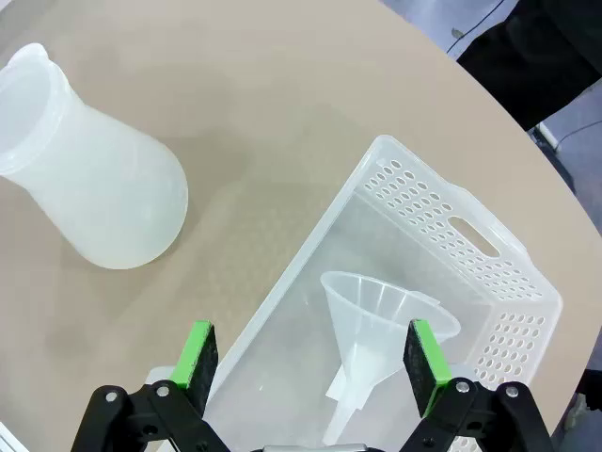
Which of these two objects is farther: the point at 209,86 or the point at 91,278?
the point at 209,86

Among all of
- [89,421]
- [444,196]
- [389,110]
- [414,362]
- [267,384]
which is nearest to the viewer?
[89,421]

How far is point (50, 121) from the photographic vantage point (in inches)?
3.50

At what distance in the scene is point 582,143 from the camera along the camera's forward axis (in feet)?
4.938

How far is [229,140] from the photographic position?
0.267 meters

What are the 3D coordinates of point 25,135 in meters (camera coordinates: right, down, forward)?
(-0.095, -0.032, 0.085)

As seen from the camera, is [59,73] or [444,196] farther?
[444,196]

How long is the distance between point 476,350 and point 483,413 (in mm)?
226

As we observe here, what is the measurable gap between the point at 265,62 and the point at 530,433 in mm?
314

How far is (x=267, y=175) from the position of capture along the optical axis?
10.57 inches

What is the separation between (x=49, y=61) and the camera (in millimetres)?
91

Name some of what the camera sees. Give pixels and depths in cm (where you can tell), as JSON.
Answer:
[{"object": "clear funnel", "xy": [376, 319]}, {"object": "flask", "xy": [88, 179], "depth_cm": 12.9}]

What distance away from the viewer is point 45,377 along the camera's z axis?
211 millimetres

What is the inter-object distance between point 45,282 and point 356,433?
0.290m

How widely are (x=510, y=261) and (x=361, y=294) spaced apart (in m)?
0.120

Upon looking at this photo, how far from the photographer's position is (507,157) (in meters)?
0.319

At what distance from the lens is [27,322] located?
8.44 inches

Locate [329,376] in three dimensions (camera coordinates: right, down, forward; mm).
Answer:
(20, 117, 255)
